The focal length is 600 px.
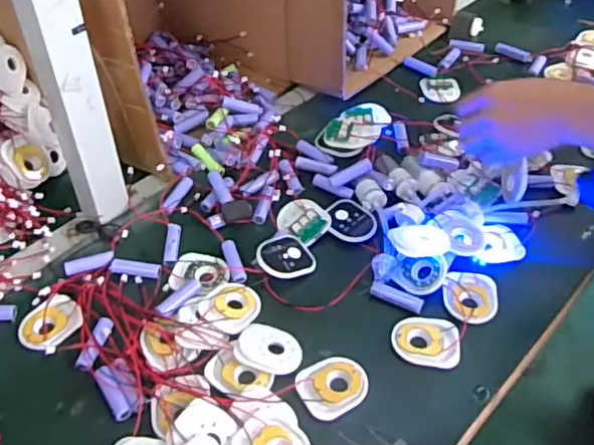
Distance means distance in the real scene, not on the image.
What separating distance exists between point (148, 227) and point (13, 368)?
189 mm

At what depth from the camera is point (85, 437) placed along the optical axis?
0.488m

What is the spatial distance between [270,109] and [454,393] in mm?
427

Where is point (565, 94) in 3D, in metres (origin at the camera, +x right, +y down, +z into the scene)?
(0.223, -0.107, 0.505)

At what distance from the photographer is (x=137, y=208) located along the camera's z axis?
65.0cm

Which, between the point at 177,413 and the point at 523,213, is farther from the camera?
the point at 523,213

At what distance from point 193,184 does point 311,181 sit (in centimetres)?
13.5

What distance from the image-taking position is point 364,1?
2.838 feet

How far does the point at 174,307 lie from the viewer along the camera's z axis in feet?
1.825

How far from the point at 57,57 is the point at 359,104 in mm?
408

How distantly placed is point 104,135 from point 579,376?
1.115 metres

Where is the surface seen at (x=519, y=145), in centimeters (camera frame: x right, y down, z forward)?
(20.5, -7.2, 56.2)

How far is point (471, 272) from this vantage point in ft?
1.953

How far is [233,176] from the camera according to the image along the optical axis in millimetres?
698

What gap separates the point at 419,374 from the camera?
0.525 meters

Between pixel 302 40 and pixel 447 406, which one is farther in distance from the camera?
pixel 302 40

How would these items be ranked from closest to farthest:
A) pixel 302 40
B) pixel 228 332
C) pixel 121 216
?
pixel 228 332 < pixel 121 216 < pixel 302 40

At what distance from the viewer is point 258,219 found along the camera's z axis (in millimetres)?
651

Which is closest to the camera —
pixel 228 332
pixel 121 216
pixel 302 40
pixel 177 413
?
pixel 177 413

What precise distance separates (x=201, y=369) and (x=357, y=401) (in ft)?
0.443

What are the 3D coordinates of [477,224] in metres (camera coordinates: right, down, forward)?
(0.182, 0.001, 0.616)

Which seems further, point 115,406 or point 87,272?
point 87,272

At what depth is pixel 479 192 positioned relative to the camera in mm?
677
